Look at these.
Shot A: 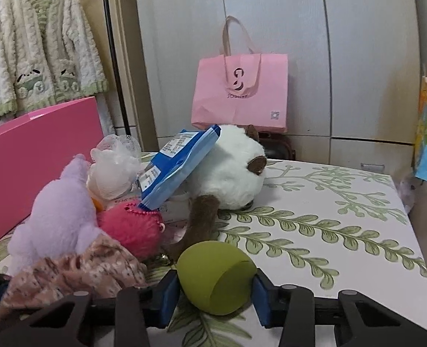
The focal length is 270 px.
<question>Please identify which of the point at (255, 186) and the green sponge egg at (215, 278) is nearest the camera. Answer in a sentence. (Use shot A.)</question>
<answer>It looks like the green sponge egg at (215, 278) is nearer.</answer>
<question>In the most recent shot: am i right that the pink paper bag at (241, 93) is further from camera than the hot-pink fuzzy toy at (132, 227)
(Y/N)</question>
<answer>Y</answer>
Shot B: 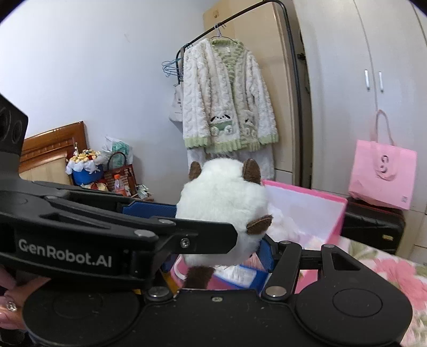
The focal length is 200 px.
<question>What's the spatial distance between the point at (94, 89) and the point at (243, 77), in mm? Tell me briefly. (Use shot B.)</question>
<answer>roughly 994 mm</answer>
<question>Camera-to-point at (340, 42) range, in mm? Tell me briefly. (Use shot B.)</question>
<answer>Roughly 612 mm.</answer>
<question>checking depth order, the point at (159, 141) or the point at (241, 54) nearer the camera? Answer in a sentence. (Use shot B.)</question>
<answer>The nearer one is the point at (241, 54).</answer>
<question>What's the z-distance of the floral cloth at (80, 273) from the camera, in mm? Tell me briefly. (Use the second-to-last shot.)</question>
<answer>Somewhere near 132 mm.</answer>
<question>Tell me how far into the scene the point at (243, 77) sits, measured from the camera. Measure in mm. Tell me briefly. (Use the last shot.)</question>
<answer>About 981 mm.</answer>
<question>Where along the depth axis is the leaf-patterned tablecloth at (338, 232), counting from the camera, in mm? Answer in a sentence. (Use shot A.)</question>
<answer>The depth is 207 mm.</answer>
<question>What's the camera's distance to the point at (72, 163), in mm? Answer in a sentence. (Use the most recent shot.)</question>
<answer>That's 924 mm.</answer>
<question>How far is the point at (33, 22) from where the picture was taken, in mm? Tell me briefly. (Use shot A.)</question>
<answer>Roughly 830 mm.</answer>
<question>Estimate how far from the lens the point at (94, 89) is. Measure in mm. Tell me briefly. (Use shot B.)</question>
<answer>Depth: 1046 mm.</answer>
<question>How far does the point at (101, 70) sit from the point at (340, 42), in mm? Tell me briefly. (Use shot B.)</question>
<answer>~1470 mm</answer>
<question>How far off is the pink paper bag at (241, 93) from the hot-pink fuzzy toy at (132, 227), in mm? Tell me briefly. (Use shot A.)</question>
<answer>753 mm</answer>
